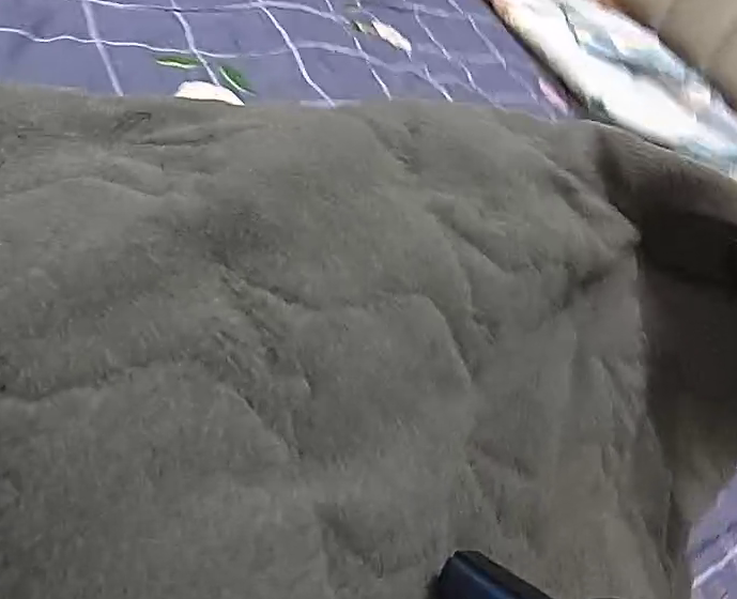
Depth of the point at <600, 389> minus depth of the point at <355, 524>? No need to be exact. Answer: It's 0.05 meters farther away.
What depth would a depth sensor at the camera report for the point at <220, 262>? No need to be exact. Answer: About 0.14 meters.
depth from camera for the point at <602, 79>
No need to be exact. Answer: 1.06 meters.
